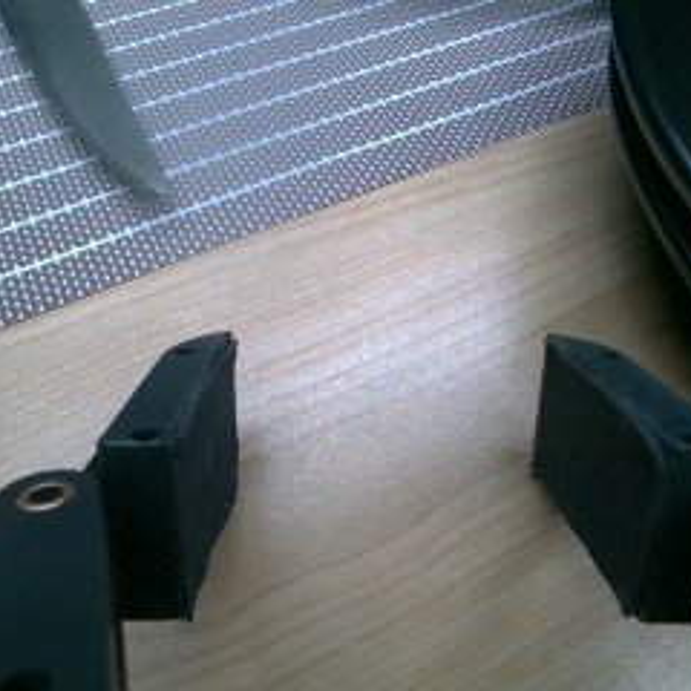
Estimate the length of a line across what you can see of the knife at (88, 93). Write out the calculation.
Actual size ≈ 1.7 cm
Opposite edges: (57, 109), (117, 80)
Size in pixels = √((117 - 57)² + (109 - 80)²) = 67 px
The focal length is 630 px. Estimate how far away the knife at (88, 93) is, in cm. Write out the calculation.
Distance from the camera = focal length · actual size / size in pixels = 630 · 1.7 / 67 = 16.0 cm
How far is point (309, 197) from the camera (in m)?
0.139
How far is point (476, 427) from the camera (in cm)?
11.2
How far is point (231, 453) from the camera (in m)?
0.103
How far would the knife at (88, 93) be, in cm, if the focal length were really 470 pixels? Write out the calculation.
Distance from the camera = focal length · actual size / size in pixels = 470 · 1.7 / 67 = 11.9 cm
